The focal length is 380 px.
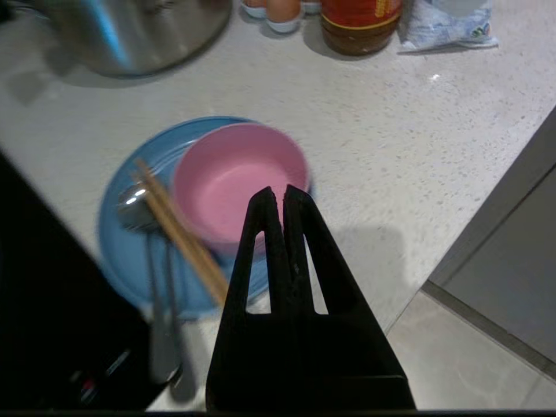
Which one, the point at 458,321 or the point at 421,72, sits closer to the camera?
the point at 421,72

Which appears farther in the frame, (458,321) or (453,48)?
(458,321)

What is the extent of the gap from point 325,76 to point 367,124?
7.9 centimetres

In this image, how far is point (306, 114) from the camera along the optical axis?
39.0cm

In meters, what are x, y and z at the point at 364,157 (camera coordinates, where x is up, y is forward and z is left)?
(0.047, 0.355, -0.078)

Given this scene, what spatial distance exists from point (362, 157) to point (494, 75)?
0.495ft

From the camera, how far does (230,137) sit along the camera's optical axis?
0.322m

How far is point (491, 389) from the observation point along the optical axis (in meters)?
1.011

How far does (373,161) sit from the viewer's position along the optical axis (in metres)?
0.351

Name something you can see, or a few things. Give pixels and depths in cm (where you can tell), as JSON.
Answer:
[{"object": "pale speckled counter", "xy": [399, 145], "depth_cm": 35.5}, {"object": "metal spoon", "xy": [134, 205], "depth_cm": 32.1}, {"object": "blue plate", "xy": [132, 255]}, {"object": "pink bowl", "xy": [239, 179], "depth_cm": 33.4}]

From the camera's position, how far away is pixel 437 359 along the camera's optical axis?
3.501 ft

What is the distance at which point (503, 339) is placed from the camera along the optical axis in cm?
106.3

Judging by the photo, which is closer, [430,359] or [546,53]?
[546,53]

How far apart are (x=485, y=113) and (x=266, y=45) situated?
0.809 ft

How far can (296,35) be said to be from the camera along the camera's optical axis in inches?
17.60

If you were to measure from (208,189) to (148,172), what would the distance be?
0.059 m

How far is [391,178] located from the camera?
340mm

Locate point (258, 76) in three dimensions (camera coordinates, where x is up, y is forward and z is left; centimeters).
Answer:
(15.0, 42.8, 2.3)
